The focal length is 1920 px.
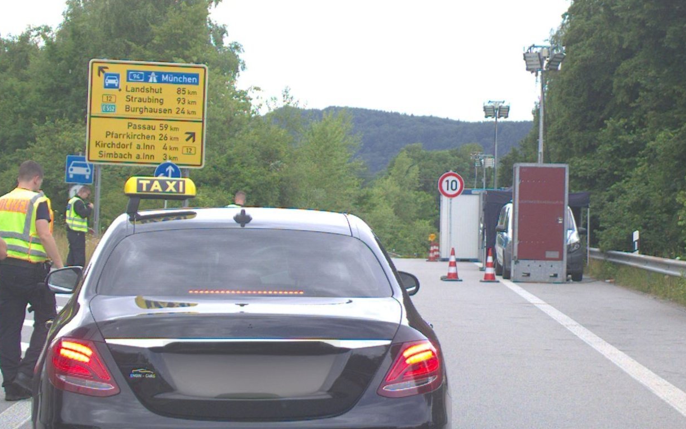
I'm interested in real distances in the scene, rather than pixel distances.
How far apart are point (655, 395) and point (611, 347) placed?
226 inches

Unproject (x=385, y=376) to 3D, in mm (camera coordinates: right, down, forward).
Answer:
(170, 646, 7680)

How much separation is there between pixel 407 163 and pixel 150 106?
12186 millimetres

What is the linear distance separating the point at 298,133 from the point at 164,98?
39.4 ft

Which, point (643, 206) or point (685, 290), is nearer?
point (685, 290)

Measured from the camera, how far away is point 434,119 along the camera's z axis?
145 ft

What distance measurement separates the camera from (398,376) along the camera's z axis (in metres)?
7.69

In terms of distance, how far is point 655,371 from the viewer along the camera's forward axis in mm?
18104

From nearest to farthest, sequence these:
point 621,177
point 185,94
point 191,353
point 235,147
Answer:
point 191,353, point 185,94, point 621,177, point 235,147

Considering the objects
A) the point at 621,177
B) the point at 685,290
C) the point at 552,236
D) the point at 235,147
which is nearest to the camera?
the point at 685,290

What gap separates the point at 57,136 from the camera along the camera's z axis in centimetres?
7377

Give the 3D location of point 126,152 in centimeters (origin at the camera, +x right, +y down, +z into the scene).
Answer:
(-607, -172, 5386)

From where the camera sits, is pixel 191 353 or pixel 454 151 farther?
pixel 454 151

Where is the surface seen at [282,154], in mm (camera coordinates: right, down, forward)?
(-2069, -2051, 65886)

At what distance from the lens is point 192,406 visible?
24.8ft

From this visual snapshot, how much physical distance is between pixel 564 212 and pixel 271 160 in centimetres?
2146

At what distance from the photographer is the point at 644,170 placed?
5895 cm

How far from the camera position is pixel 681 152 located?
54361mm

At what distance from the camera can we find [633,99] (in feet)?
203

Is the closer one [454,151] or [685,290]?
[685,290]

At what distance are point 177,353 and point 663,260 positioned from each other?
33.0 meters

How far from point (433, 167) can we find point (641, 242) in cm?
680

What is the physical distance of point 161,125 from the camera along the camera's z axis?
53982mm
